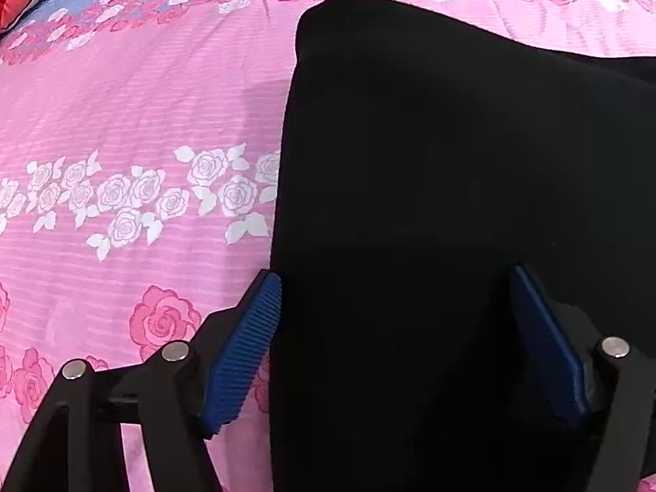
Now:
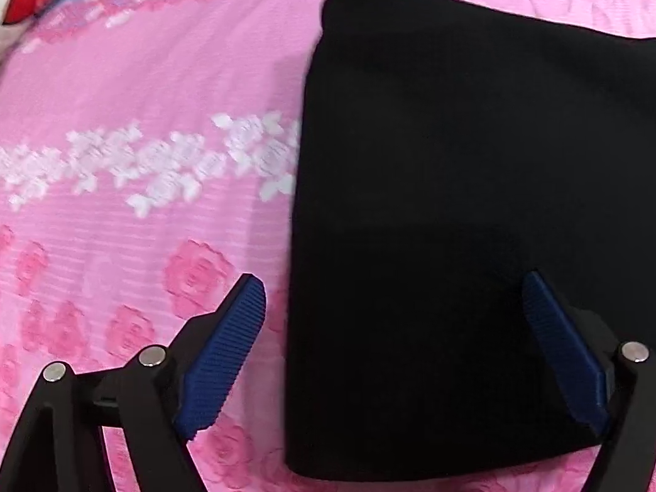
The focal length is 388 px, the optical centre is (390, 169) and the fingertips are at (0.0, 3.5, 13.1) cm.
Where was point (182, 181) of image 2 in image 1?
[143, 220]
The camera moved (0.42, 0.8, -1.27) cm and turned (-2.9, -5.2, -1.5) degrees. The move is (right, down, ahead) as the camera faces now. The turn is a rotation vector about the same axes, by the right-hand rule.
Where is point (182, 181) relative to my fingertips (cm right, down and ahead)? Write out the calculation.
Match in image 1: (143, 220)
Lens distortion: too large to triangulate
Estimated depth ≈ 19.7 cm
Right of the camera ≈ -11.8 cm
Down from the camera ≈ 0.7 cm
Offset = (right, down, depth) − fingertips = (-11.8, 0.7, 19.7) − (0.0, 3.5, 13.1) = (-11.8, -2.8, 6.6) cm
Is that point where the fingertips would close? no
